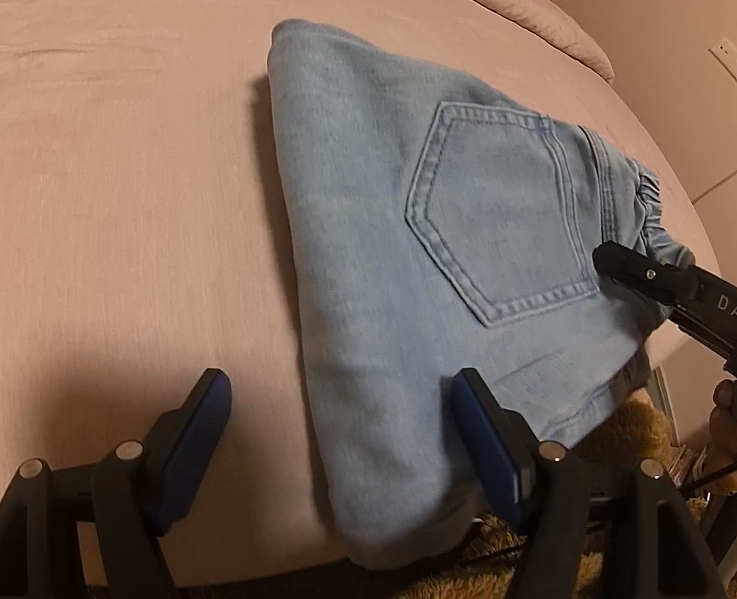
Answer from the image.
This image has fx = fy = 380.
In terms of distance to the camera, which is greater: the surface at <591, 273> or the surface at <268, 283>? the surface at <591, 273>
What distance is the surface at <128, 290> from the camera at (cm)? 10.1 cm
Along the camera's viewing axis, how much farther is the surface at <402, 13> than the surface at <140, 50> (cm)? 16.6 cm
Say how far the surface at <174, 141> is from the surface at <345, 133>. Answer in cm. 7.6 cm
Estimate the distance from the camera to the surface at <345, 133>. Answer in cm. 11.8 cm
